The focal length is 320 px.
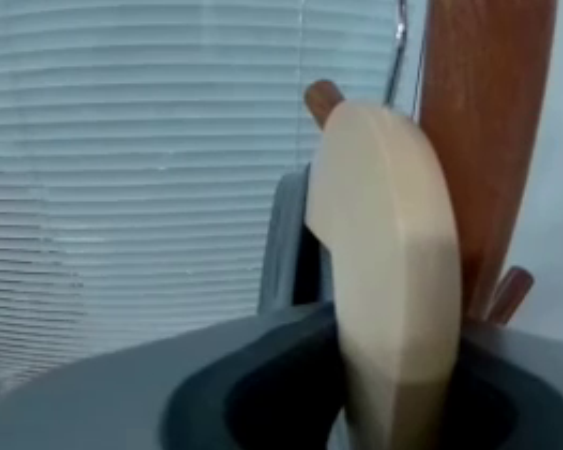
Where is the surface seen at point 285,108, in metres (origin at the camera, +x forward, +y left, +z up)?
(0.440, -0.002, 0.164)

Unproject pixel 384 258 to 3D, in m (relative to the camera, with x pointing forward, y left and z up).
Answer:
(0.071, -0.023, -0.008)

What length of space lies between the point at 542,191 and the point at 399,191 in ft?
1.867

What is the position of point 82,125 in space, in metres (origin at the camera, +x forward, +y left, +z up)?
(0.400, 0.269, 0.118)

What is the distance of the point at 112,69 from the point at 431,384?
44.7cm

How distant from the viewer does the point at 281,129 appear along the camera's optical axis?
45.9cm

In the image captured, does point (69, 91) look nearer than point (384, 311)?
No

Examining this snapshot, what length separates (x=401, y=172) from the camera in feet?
0.226

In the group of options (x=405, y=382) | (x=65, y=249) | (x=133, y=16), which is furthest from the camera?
(x=65, y=249)

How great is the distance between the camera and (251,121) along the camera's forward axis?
0.444 meters

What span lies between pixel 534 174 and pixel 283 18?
1.626 feet

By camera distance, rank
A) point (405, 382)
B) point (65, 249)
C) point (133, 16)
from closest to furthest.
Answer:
point (405, 382) < point (133, 16) < point (65, 249)

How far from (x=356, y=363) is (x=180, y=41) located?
1.333 ft

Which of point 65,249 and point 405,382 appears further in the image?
point 65,249

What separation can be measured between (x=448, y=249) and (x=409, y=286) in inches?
0.45

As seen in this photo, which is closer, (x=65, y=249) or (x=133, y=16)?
(x=133, y=16)

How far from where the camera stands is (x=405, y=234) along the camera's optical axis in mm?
65

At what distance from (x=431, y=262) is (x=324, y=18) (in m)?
0.414

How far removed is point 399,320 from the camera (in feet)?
0.222

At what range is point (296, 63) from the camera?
15.86 inches

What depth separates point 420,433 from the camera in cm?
7.4

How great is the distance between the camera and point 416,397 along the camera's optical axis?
0.230 ft

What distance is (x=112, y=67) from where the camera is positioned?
364 millimetres
